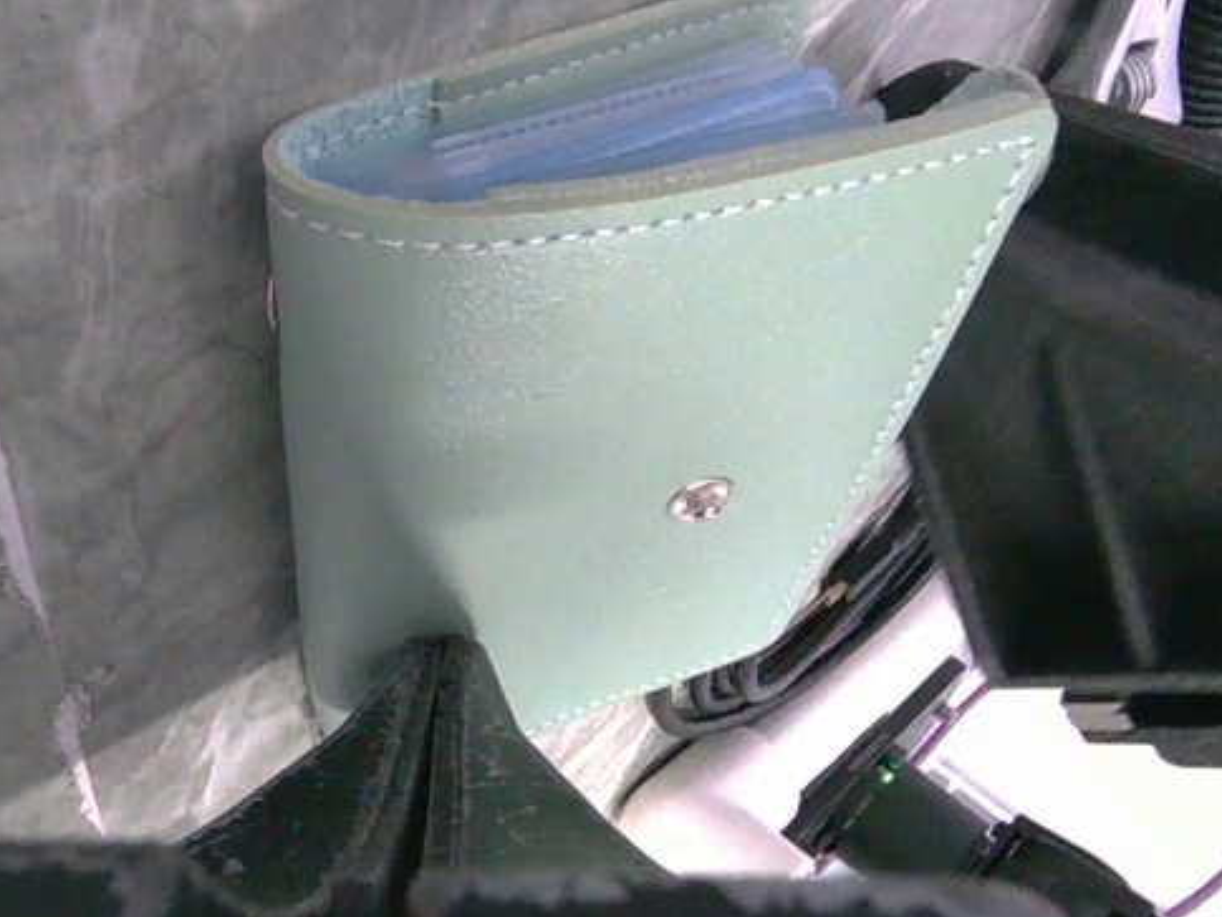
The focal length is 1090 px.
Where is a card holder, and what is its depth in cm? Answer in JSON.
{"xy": [607, 359], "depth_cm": 11.0}
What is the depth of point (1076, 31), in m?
0.218
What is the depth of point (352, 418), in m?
0.108
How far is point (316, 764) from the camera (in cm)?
9.7
